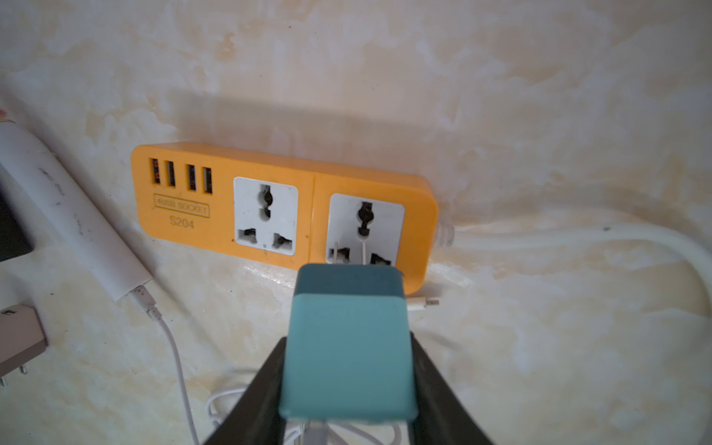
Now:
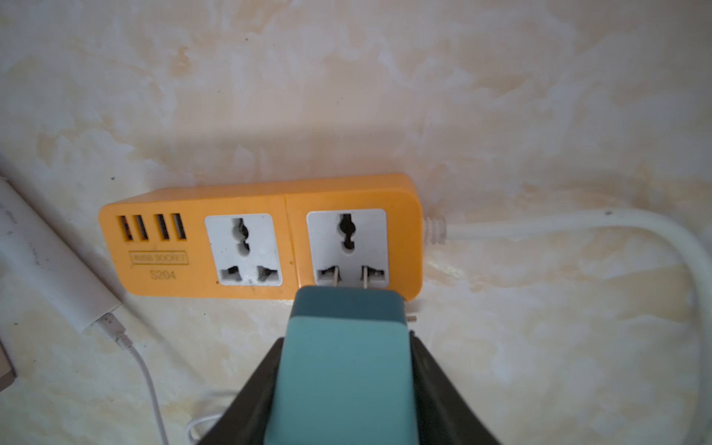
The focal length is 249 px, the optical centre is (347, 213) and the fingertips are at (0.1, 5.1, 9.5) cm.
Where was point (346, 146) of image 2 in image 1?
[378, 131]
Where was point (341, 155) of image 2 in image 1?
[373, 139]
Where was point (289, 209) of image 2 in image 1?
[316, 187]
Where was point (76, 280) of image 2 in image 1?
[114, 252]
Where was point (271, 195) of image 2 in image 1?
[302, 170]
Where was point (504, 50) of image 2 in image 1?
[539, 41]
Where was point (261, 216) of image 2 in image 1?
[288, 187]
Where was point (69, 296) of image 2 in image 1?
[107, 266]
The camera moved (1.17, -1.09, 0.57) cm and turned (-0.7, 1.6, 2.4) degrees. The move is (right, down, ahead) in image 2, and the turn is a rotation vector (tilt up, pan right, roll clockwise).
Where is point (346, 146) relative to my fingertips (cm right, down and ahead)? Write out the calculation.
Same point in image 1: (378, 131)
Lens distortion: small
Corrected for the turn = (378, 131) rotated by (0.7, -1.6, -2.4) degrees = (368, 127)
Shift in x = 368 - 346 = 22 px
Pixels from centre = 368 - 347 = 21 px
Depth = (focal length * move right - pixels from centre * move ahead) / shift = (249 * 1.17 - 21 * 0.57) / 22 = (291.33 - 11.97) / 22 = 279.36 / 22 = 12.7 cm
Right of the camera ~ -0.1 cm
Down from the camera ~ -3.2 cm
From the fingertips = (right, down, depth) - fingertips = (-0.1, -3.2, 12.7) - (0.1, 5.1, 9.5) = (-0.2, -8.3, 3.2) cm
Is that point where the fingertips would close? no
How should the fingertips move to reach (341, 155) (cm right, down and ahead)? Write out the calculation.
Same point in image 1: (373, 139)
Lens distortion: small
Corrected for the turn = (373, 139) rotated by (0.7, -1.6, -2.4) degrees = (363, 135)
Shift in x = 363 - 341 = 22 px
Pixels from centre = 363 - 347 = 16 px
Depth = (focal length * move right - pixels from centre * move ahead) / shift = (249 * 1.17 - 16 * 0.57) / 22 = (291.33 - 9.12) / 22 = 282.21 / 22 = 12.8 cm
Right of the camera ~ -0.3 cm
Down from the camera ~ -2.8 cm
From the fingertips = (right, down, depth) - fingertips = (-0.3, -2.8, 12.8) - (0.1, 5.1, 9.5) = (-0.4, -7.9, 3.3) cm
Is that point where the fingertips would close? no
